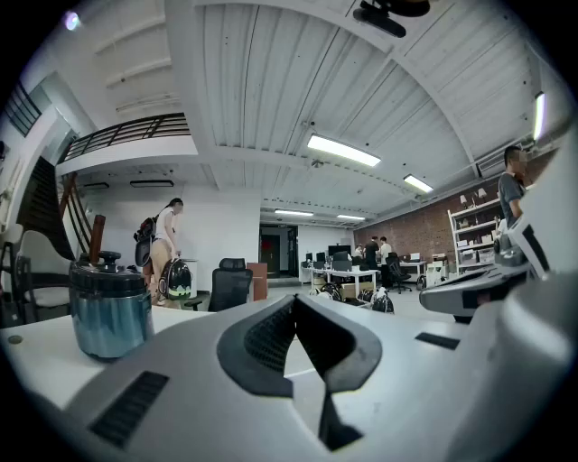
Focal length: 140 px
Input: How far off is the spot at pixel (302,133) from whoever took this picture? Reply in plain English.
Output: The spot at pixel (302,133) has a depth from the camera of 1789 millimeters.
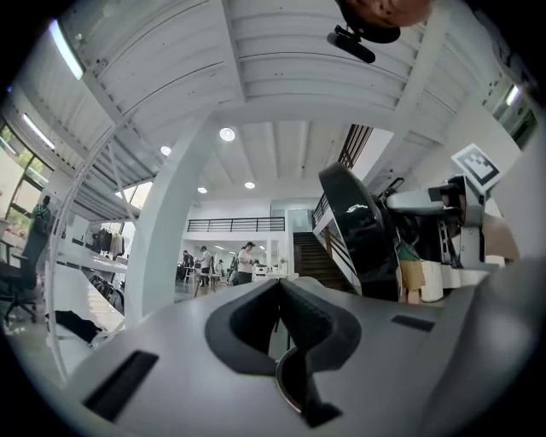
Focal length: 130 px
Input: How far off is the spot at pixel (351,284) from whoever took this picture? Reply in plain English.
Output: The spot at pixel (351,284) has a depth from the camera of 2531 millimeters.
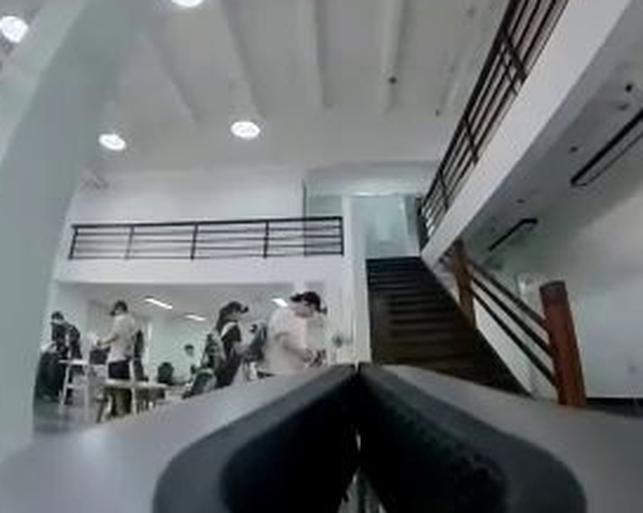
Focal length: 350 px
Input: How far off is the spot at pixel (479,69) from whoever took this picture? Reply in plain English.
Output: The spot at pixel (479,69) has a depth from the camera of 5475 millimeters.
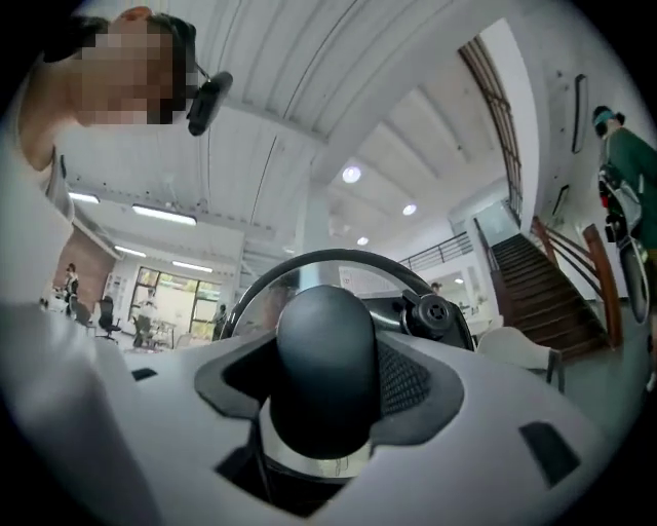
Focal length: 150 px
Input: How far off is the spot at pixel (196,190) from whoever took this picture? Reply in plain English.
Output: The spot at pixel (196,190) has a depth from the camera of 1844 millimeters.
